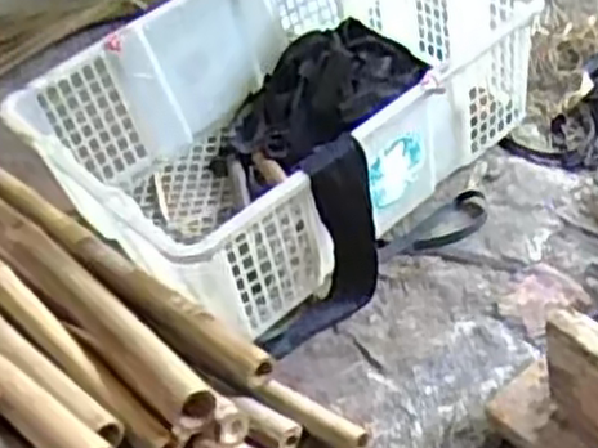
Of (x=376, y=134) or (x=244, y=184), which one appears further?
(x=244, y=184)

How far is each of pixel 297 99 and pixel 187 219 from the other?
18.5cm

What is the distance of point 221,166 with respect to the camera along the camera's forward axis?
112.9 centimetres

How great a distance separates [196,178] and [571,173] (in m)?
0.419

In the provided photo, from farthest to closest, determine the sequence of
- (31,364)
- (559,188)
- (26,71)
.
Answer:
(26,71) → (559,188) → (31,364)

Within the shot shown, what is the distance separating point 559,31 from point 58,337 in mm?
697

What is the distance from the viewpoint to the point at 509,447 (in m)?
0.802

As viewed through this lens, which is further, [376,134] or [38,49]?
[38,49]

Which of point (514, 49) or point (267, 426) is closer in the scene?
point (267, 426)

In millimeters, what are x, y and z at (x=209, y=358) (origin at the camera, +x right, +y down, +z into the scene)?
(-75, 115, 881)

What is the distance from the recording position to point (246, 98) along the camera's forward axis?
1167mm

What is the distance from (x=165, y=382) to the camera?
760 millimetres

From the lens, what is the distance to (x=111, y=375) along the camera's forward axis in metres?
0.781

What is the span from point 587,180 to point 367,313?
0.276 m

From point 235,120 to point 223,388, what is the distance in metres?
0.377

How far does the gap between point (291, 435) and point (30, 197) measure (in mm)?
393

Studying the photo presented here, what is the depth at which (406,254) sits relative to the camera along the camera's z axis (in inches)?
38.52

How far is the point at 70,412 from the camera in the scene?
73.7 centimetres

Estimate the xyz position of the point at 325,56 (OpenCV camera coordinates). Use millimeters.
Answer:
(31, -197, 1149)

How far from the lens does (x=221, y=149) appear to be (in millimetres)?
1139

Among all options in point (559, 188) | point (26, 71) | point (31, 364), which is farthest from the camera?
point (26, 71)

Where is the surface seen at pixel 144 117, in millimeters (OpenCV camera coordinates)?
(-167, -118, 1106)

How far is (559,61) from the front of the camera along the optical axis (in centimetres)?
115.4
